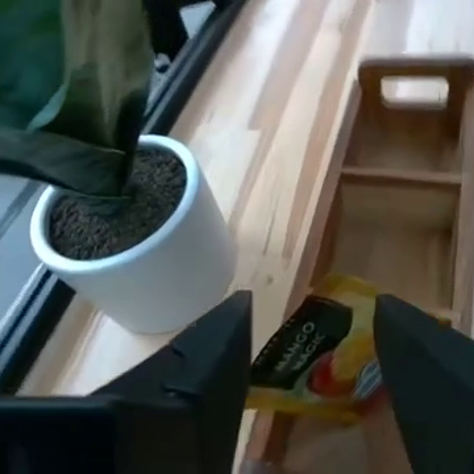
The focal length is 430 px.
(1) Straight-line distance, gripper fingertips to the wooden tray seen at (x=393, y=231)?
Solution: about 16.0 cm
